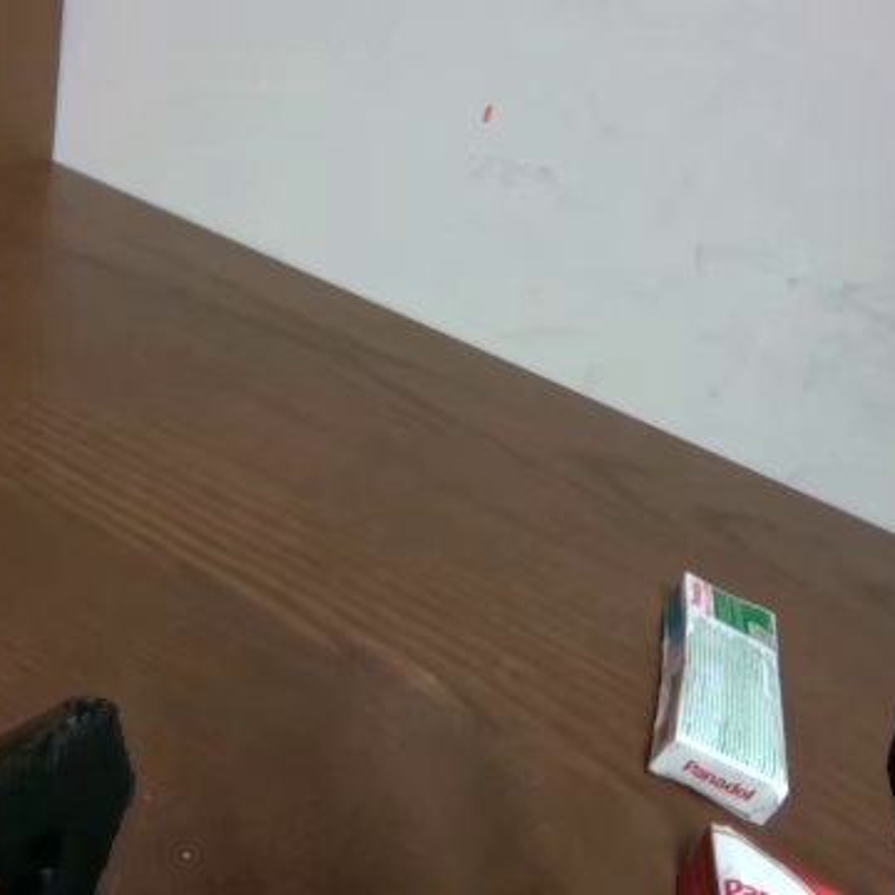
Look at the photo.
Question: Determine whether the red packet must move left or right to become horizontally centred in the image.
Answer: Left

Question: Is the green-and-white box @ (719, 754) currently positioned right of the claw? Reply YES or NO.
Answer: YES

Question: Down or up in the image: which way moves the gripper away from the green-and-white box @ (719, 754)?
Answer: Up

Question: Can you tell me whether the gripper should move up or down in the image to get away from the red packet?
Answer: Up

